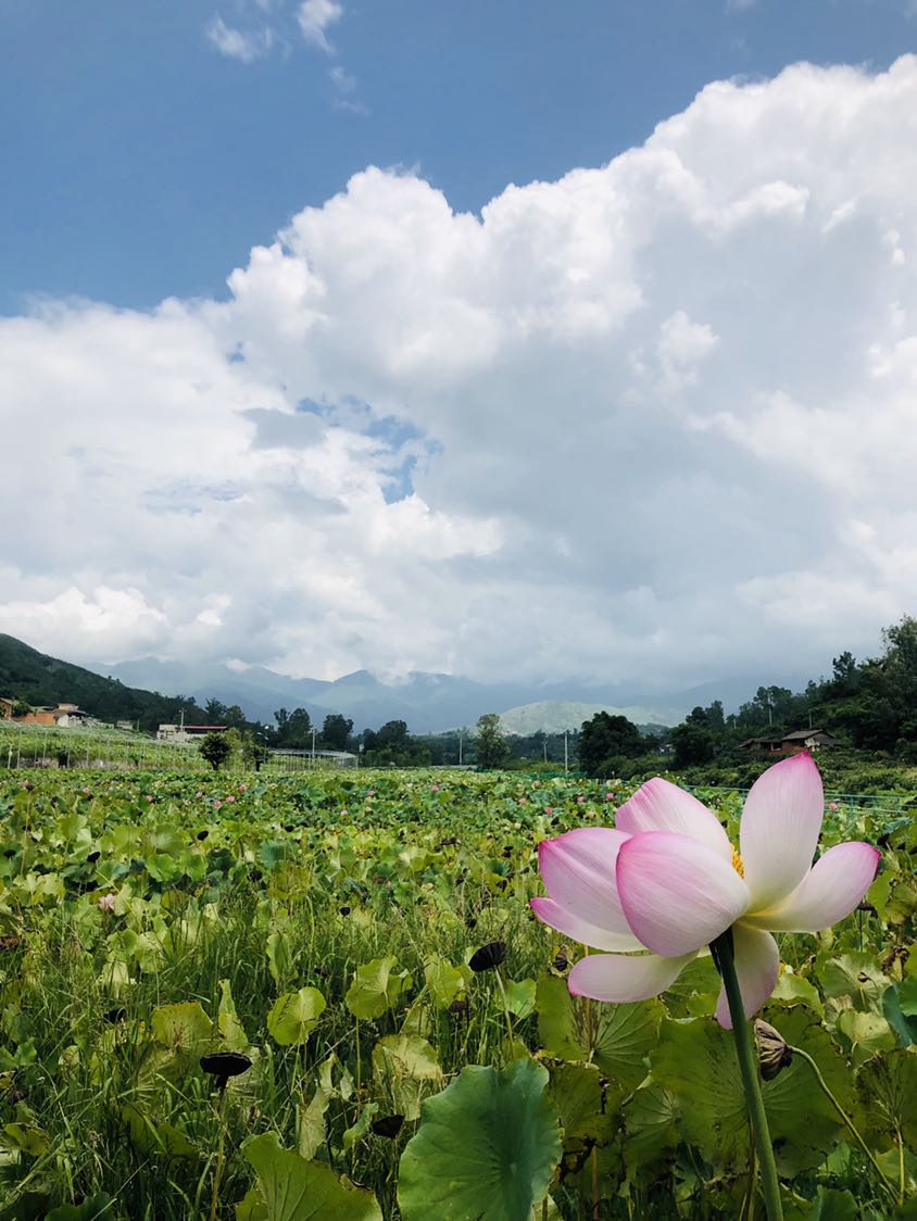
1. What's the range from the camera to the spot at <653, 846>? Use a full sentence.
The spot at <653, 846> has a depth from the camera of 617 millimeters.
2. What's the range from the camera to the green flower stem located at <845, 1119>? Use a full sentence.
The green flower stem located at <845, 1119> has a depth from the camera of 781 millimeters.
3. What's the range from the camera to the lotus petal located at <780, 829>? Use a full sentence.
The lotus petal located at <780, 829> has a depth from the camera of 664 millimeters.
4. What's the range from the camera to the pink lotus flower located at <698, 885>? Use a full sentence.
The pink lotus flower located at <698, 885> has a depth from the camera of 620 millimeters.
